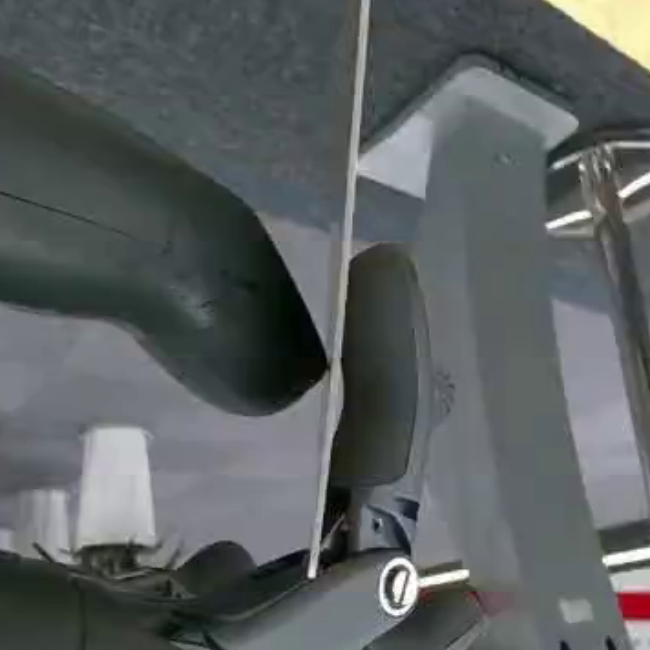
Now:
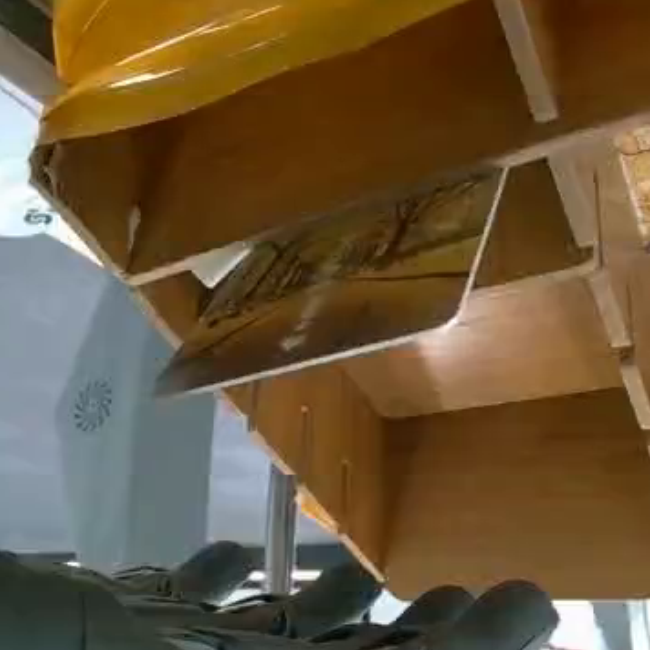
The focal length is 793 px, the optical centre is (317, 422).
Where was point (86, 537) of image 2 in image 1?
[462, 531]
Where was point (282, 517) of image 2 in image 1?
out of view
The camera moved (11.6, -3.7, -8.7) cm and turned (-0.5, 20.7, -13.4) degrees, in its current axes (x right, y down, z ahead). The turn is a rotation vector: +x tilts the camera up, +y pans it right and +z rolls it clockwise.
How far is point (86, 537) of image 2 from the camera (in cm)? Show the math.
Same point in image 1: (462, 531)
Lens distortion: small
Without the rotation = (462, 531) rotated by (0.5, -20.7, 13.4) degrees = (146, 521)
Disparity in x = 146 − 86 = 60 px
Pixels from centre = 146 − 317 = -171 px
Depth = (focal length × move right − pixels from centre × move ahead) ÷ disparity = (793 × 11.6 − (-171) × (-8.7)) ÷ 60 = (9198.8 − 1487.7) ÷ 60 = 7711.1 ÷ 60 = 128.5 cm
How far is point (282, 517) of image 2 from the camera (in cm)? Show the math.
Same point in image 1: out of view, so can't triangulate
Depth by eye ≈ 157.8 cm
